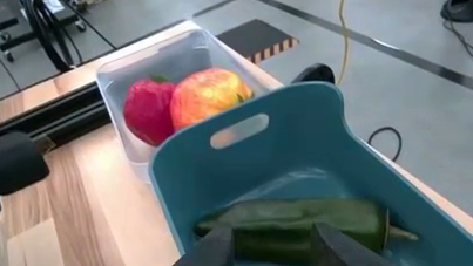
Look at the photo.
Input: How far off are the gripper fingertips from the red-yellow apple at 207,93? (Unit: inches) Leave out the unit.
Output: 8.4
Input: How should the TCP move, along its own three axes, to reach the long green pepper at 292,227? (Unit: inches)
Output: 1.0 to the right, then 2.5 down, then 5.1 forward
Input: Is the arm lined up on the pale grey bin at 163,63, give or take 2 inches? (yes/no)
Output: no
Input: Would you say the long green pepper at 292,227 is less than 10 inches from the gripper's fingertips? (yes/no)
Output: yes
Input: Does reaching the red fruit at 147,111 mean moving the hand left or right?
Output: left
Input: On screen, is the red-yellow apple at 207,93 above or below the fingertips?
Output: above
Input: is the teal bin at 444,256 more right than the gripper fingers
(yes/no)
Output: yes
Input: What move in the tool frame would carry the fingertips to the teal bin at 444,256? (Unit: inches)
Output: 4.3 to the right, then 2.5 down, then 3.7 forward
